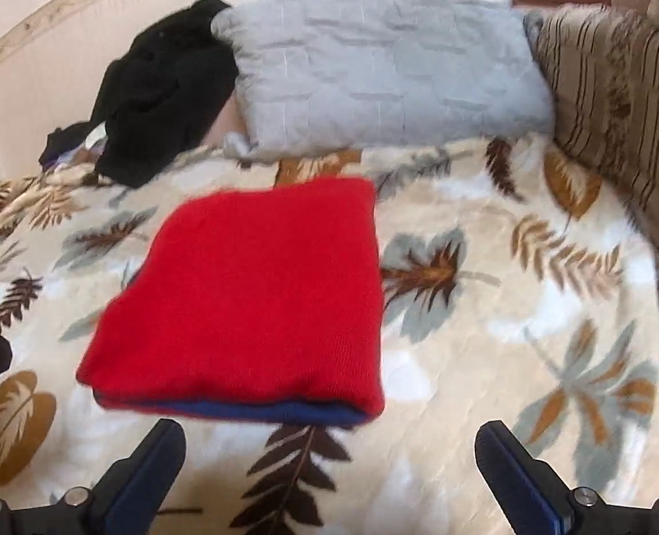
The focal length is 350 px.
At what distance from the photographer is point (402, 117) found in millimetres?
487

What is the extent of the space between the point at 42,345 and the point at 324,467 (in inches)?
11.65

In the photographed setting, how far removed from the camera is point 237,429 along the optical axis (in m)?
0.19

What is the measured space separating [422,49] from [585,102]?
0.976 ft

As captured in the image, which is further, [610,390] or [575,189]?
[575,189]

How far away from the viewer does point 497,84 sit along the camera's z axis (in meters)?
0.50

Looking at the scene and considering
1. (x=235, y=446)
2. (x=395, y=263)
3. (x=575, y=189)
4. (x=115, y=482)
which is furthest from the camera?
(x=575, y=189)

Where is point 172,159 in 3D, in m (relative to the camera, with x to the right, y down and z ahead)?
(-0.285, -0.207, 0.581)

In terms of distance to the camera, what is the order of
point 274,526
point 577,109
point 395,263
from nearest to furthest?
point 274,526
point 395,263
point 577,109

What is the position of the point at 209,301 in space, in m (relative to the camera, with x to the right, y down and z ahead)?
(-0.079, 0.021, 0.223)

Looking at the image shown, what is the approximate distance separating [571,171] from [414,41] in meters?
0.33

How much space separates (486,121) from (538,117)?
0.12 m

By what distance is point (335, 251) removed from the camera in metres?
0.25

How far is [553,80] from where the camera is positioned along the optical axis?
1.644 feet

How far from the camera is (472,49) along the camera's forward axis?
0.51 metres

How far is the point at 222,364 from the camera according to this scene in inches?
7.34

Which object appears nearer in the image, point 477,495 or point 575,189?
point 477,495

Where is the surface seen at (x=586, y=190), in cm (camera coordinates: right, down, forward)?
(35.0, -12.0, 38.2)

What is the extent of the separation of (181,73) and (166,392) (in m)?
0.62

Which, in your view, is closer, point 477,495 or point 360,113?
point 477,495

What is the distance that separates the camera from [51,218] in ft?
1.54

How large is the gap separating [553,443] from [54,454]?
33.8 cm

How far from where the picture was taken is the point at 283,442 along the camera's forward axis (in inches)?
7.18
